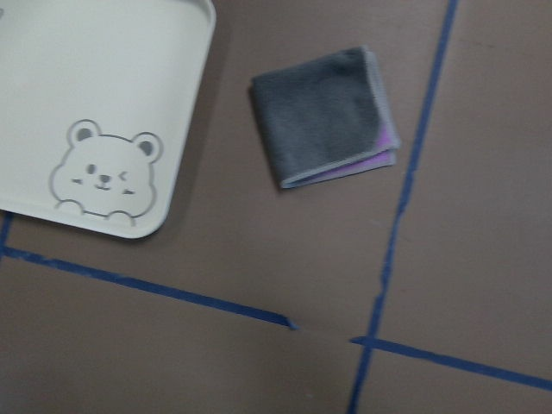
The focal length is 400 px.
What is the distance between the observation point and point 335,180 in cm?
41.2

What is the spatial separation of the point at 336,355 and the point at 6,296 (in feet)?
1.13

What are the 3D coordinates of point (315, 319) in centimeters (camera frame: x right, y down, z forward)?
(3.8, 11.5, 40.2)

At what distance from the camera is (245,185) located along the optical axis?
1.359ft

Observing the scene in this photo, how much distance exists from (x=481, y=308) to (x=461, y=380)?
0.07 metres

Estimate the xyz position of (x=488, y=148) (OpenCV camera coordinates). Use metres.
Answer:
(0.218, -0.059, 0.411)

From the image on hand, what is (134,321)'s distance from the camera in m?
0.41

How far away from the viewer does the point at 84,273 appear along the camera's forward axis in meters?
0.41

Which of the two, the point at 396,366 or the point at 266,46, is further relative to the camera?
the point at 266,46

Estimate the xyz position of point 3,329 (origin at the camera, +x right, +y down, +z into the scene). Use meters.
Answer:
(-0.282, 0.127, 0.409)

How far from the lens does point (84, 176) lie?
0.42m

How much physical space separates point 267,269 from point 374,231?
116mm

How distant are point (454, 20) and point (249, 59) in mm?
221

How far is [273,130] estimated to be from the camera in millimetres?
406

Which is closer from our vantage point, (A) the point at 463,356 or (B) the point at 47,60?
(A) the point at 463,356

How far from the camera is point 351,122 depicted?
1.333 feet

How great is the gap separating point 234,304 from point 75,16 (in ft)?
1.16

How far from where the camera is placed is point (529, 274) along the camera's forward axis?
0.40 meters

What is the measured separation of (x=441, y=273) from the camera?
40.2 cm

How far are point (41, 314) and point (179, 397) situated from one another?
166 mm
